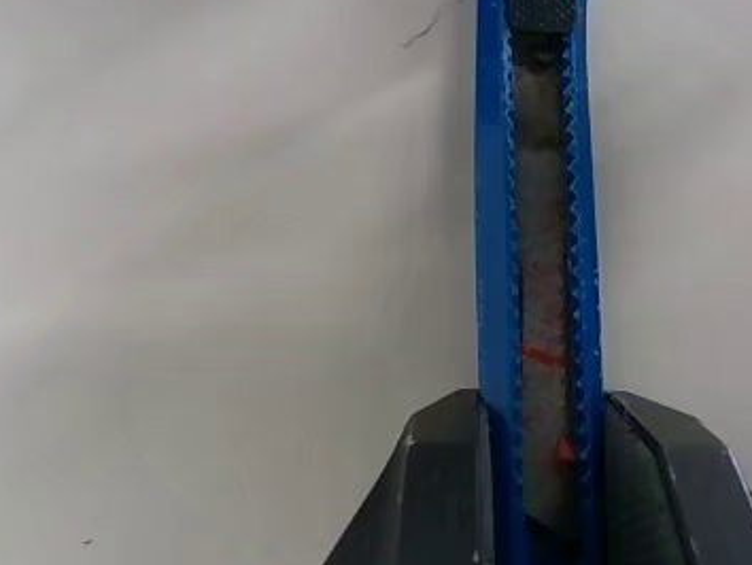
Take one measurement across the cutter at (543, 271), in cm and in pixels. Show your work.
Actual size ≈ 1.5 cm
Opposite edges: (476, 274), (597, 270)
Apparent size = √((597 - 476)² + (274 - 270)²) = 121 px
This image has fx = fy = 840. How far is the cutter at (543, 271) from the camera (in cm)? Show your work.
Distance = focal length × actual size / apparent size = 840 × 1.5 / 121 = 10.4 cm
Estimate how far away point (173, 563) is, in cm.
9.9
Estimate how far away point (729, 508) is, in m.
0.070
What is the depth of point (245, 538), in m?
0.101
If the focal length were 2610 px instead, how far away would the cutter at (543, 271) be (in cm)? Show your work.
Distance = focal length × actual size / apparent size = 2610 × 1.5 / 121 = 32.4 cm
